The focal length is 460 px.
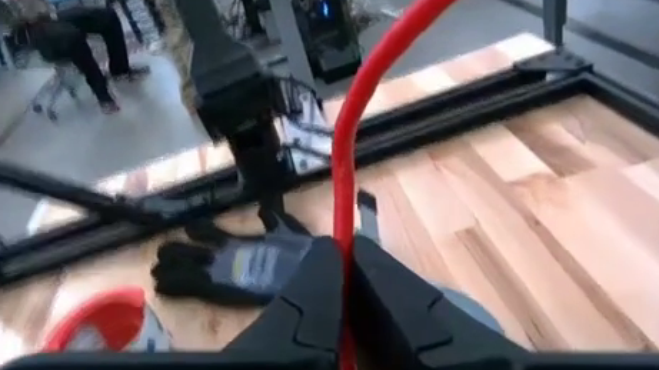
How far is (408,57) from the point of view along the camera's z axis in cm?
257.6

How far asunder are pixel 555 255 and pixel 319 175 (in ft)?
0.851

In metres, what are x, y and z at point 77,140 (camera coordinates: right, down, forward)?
(-1.642, -0.290, 2.900)

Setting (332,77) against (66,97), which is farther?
(66,97)

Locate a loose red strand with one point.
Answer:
[379, 59]

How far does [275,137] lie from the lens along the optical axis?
1.632ft

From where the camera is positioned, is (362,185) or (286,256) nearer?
(286,256)

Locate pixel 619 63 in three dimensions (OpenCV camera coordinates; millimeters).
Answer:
(1193, -502, 1974)

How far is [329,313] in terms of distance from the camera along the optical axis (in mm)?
69

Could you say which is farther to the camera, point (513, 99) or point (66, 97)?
point (66, 97)

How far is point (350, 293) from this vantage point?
91mm

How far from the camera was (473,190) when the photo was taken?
45.7 cm

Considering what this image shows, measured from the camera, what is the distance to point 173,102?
299.8 cm

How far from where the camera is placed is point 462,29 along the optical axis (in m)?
2.667

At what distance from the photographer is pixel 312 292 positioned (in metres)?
0.075

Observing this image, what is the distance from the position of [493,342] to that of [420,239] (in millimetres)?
369

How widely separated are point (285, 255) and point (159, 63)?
3.639 metres

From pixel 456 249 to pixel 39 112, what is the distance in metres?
4.075
